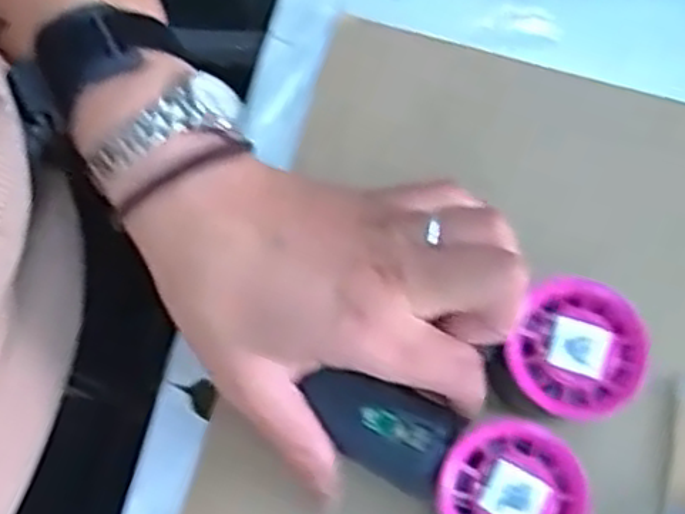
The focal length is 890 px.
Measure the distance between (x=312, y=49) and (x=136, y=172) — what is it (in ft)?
0.52

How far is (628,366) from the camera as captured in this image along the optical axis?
36.6 centimetres

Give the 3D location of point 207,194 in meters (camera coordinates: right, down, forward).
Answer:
(-0.051, -0.024, 0.334)

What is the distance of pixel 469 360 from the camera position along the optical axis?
347 millimetres

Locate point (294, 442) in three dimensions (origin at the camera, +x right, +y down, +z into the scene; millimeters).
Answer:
(-19, 72, 352)

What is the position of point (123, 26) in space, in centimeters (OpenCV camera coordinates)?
(-8.7, -9.1, 34.6)

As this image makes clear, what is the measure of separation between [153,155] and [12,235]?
0.07 metres

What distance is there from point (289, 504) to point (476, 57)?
0.780 feet

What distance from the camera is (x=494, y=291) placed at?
0.33 metres

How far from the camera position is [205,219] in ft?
1.09

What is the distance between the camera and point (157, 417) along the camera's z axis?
40.5 cm

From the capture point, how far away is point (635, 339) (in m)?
0.36

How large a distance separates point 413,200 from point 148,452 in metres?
0.17

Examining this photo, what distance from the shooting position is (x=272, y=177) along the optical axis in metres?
0.35

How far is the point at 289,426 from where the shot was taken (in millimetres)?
350

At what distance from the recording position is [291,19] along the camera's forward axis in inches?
17.96
